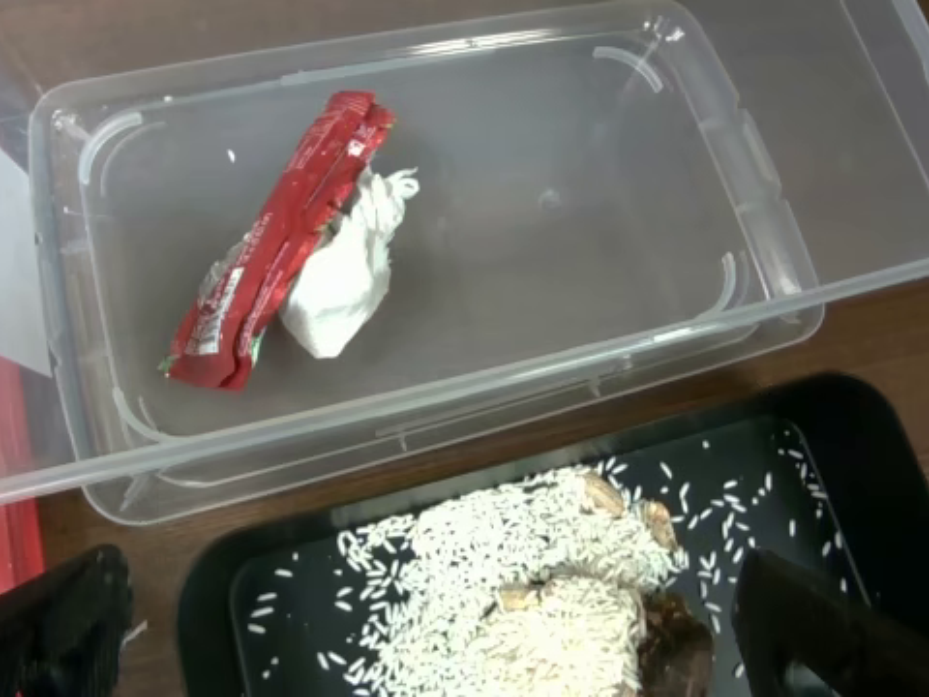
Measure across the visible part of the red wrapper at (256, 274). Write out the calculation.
Actual size ≈ 12.9 cm
Endpoints: (195, 383), (360, 94)
Size in pixels = sqrt((360 - 195)^2 + (383 - 94)^2) = 333 px
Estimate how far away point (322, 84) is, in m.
0.28
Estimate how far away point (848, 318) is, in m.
0.29
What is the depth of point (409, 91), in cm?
29.0
